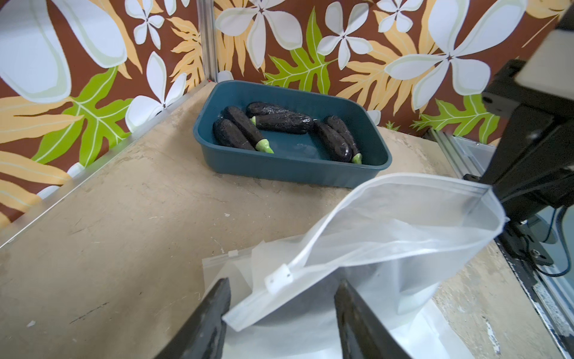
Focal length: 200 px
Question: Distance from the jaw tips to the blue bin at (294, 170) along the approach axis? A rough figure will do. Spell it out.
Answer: twenty-five centimetres

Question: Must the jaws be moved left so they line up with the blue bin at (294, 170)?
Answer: no

